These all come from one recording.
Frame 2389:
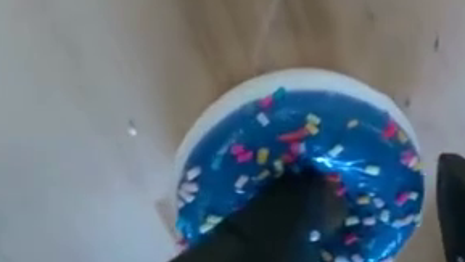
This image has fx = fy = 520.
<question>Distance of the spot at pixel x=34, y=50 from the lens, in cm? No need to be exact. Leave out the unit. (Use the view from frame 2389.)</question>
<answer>11</answer>
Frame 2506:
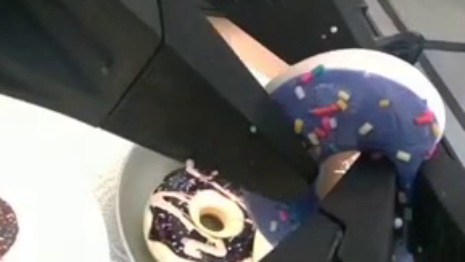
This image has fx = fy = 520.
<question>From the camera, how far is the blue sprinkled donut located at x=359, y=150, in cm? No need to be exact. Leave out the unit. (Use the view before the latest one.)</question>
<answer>10</answer>
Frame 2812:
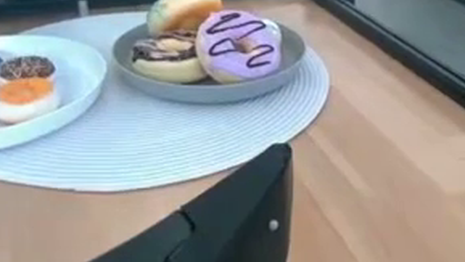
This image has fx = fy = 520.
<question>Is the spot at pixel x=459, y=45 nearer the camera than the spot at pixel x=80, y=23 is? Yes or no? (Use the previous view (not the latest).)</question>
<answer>No.</answer>
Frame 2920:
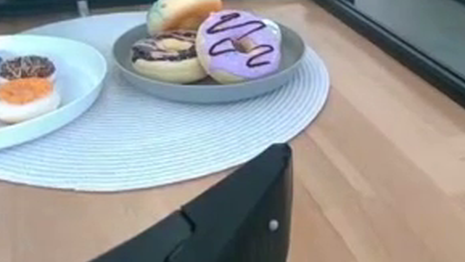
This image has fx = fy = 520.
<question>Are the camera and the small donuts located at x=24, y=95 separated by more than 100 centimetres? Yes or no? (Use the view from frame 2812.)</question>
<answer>No.</answer>
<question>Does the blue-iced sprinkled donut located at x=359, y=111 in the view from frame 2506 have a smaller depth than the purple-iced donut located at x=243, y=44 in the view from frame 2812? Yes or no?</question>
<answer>Yes.</answer>
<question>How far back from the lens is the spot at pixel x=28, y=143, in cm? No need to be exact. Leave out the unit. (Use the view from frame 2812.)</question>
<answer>45</answer>
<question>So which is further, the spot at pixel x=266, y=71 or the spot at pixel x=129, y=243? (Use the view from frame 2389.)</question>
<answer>spot at pixel x=129, y=243</answer>
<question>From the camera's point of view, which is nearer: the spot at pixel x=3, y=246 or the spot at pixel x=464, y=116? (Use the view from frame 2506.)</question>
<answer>spot at pixel x=3, y=246</answer>
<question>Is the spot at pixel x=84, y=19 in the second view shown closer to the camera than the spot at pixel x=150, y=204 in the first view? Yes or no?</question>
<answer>Yes.</answer>
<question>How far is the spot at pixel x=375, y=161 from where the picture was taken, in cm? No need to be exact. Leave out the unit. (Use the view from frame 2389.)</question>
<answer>10</answer>
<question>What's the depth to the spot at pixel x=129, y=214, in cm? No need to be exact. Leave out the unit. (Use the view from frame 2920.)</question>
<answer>37</answer>
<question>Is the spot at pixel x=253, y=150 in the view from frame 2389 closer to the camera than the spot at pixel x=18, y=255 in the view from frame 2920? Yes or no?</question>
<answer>Yes.</answer>
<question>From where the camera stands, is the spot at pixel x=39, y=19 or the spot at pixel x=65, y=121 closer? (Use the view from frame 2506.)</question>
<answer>spot at pixel x=39, y=19</answer>
